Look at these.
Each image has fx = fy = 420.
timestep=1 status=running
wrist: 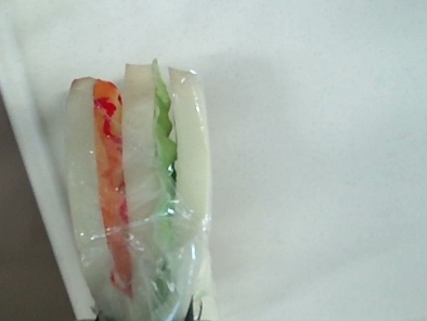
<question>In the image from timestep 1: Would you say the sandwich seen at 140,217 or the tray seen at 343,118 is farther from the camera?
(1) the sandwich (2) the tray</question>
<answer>2</answer>
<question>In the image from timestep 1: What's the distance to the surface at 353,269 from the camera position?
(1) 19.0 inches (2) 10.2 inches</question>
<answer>2</answer>
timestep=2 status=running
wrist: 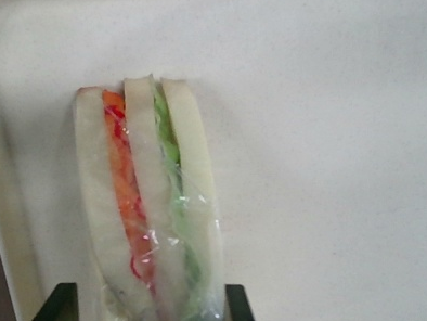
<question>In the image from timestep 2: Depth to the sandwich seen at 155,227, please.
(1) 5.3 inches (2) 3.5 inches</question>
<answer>1</answer>
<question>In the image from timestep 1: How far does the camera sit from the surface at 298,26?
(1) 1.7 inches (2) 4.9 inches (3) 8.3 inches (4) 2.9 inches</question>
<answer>3</answer>
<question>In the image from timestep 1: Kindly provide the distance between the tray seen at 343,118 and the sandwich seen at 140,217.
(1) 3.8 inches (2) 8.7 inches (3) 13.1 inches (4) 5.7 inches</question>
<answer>4</answer>
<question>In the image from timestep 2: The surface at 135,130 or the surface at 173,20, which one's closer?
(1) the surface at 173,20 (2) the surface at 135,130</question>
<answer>2</answer>
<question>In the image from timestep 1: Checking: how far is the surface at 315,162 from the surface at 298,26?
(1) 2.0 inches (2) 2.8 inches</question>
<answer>2</answer>
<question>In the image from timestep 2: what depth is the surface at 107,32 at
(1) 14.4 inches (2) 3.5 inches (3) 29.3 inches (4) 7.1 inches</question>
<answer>4</answer>
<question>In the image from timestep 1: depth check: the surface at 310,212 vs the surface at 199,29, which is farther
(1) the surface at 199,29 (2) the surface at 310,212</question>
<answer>2</answer>
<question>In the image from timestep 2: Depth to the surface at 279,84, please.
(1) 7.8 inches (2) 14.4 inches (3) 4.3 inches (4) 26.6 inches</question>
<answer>1</answer>
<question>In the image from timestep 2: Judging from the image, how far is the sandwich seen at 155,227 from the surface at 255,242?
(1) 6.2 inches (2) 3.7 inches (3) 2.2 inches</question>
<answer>2</answer>
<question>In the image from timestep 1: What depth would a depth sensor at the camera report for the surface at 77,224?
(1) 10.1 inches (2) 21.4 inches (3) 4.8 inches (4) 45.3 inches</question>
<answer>3</answer>
